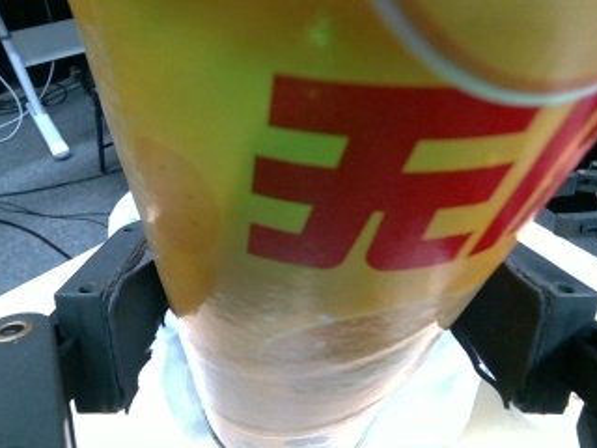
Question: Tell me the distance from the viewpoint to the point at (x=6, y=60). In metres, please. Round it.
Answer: About 1.74 metres

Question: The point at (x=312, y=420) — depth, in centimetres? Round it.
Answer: About 9 centimetres

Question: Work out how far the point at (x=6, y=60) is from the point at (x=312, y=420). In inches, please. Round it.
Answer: About 89 inches

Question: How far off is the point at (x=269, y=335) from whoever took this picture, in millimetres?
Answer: About 64 millimetres

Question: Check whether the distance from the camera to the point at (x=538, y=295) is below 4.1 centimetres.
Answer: No

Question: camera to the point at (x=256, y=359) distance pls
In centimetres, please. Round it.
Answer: About 7 centimetres

